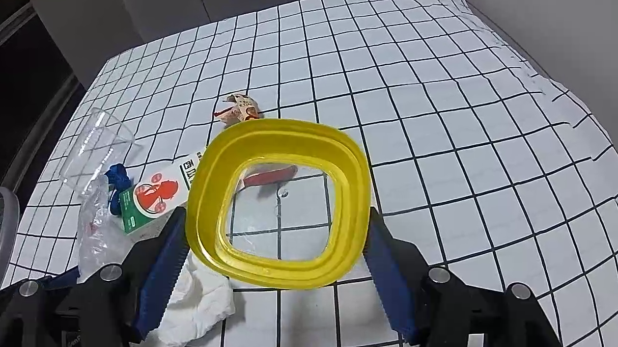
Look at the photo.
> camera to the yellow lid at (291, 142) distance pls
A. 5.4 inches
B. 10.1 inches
A
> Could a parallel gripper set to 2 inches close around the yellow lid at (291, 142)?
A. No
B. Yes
A
